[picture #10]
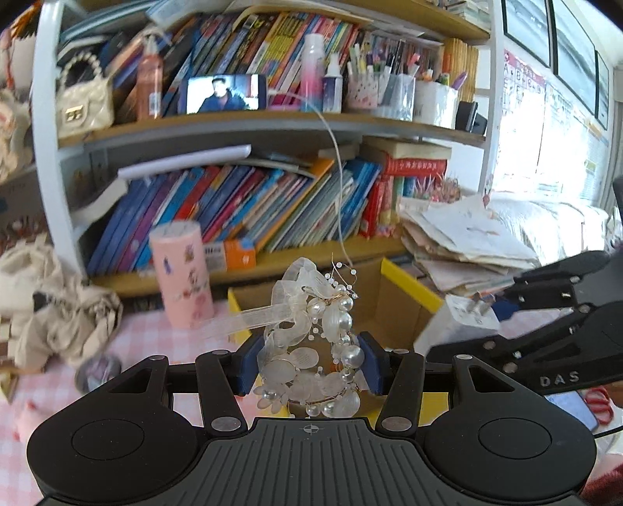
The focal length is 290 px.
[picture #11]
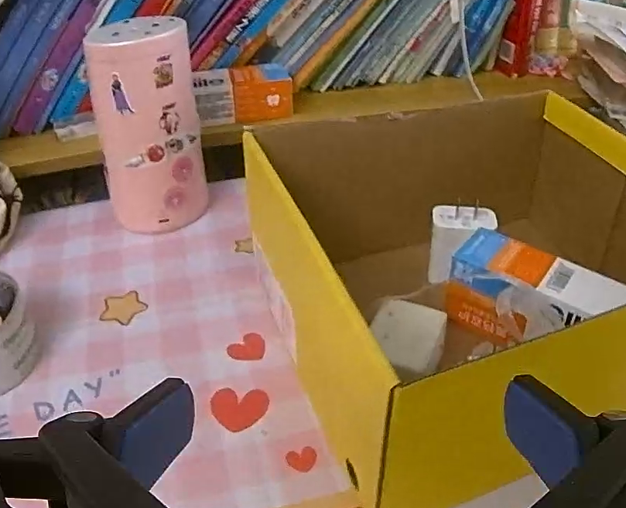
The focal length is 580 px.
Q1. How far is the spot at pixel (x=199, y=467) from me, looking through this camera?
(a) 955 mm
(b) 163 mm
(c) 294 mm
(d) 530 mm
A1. c

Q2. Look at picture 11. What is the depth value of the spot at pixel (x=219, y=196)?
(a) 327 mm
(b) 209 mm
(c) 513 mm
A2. c

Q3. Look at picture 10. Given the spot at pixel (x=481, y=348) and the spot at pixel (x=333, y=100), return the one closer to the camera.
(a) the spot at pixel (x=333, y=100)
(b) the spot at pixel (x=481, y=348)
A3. b

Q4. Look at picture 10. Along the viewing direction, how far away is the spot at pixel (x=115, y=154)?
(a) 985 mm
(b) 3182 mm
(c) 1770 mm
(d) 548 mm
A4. d

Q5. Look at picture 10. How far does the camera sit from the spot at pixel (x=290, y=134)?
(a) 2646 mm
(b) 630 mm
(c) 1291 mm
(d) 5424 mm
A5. b

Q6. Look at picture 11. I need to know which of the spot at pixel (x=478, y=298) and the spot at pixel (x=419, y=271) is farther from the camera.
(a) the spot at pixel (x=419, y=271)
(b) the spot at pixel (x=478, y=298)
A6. a

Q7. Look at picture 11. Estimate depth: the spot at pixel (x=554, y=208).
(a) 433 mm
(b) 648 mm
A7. a

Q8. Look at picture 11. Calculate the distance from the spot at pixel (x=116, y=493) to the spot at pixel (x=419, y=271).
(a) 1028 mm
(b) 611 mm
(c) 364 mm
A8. c

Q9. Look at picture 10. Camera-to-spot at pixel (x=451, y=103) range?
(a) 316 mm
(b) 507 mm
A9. b

